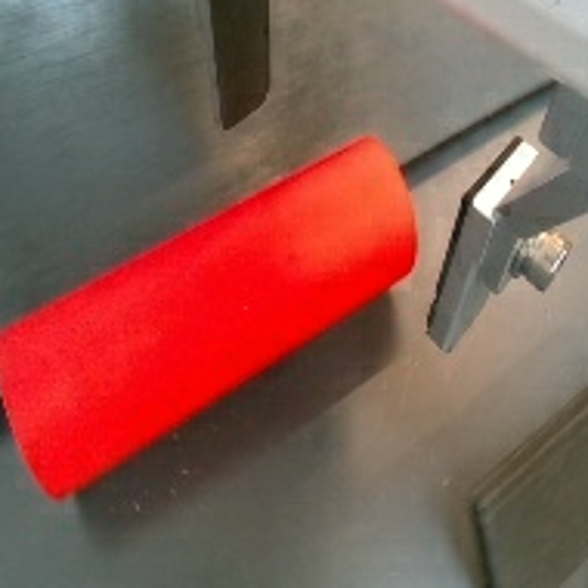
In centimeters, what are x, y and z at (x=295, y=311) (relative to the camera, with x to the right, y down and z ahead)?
(0.1, 0.5, 17.7)

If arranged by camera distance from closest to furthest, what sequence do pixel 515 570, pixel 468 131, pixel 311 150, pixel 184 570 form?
pixel 515 570, pixel 184 570, pixel 311 150, pixel 468 131

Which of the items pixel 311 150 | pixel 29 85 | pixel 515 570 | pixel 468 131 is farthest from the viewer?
pixel 468 131

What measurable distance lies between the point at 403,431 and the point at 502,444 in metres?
0.04

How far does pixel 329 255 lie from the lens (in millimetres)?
179

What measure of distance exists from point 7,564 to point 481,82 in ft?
0.90

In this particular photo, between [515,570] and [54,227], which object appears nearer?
[515,570]

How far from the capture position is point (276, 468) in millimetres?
185

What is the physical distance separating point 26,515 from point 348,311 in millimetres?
133

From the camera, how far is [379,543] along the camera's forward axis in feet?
0.56

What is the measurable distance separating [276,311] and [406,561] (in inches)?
3.17

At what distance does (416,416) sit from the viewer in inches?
7.64

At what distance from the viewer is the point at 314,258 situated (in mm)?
177

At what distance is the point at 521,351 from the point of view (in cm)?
20.7

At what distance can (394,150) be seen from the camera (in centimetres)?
24.6

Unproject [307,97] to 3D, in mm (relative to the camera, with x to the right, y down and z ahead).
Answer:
(7, -70, 228)

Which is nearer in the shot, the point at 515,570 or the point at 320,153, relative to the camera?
the point at 515,570

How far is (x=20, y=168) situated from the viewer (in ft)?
0.62

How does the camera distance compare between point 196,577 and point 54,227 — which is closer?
point 196,577

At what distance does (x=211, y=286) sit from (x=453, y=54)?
0.17 m

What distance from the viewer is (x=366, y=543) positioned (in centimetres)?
17.2

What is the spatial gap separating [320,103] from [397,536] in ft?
0.48

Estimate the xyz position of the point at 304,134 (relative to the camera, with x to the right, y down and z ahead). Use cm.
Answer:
(0.5, -5.6, 22.9)
